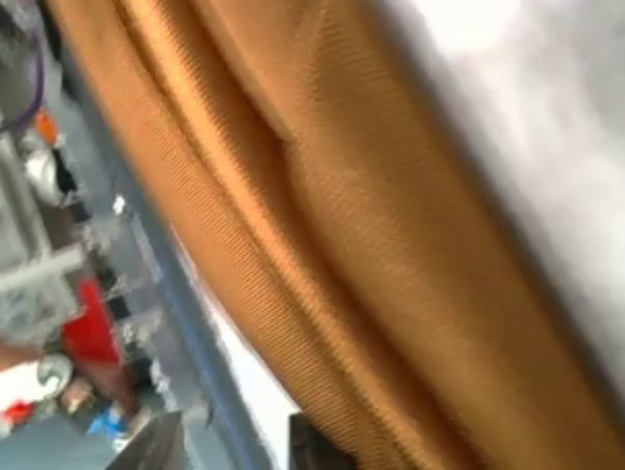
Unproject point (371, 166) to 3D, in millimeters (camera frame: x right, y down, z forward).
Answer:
(5, -6, 75)

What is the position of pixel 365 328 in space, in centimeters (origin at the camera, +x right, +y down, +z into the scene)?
(0.5, 1.0, 8.6)

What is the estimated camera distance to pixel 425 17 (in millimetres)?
70

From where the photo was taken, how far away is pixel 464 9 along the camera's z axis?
2.51 inches

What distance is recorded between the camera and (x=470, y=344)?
70 mm

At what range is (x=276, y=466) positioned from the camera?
29.0 centimetres

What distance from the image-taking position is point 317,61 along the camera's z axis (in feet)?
0.255

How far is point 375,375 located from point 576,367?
2.3cm

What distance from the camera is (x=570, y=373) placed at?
6.8 cm

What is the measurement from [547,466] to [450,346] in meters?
0.013

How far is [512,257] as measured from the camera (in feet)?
0.232

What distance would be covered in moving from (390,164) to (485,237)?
1.1 centimetres

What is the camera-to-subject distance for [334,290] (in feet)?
0.285

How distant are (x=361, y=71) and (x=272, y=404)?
16.8 centimetres

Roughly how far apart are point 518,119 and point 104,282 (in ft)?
2.994

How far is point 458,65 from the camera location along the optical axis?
0.068 m

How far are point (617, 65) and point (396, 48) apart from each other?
0.029 metres

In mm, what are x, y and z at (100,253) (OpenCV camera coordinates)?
(-246, 22, 932)
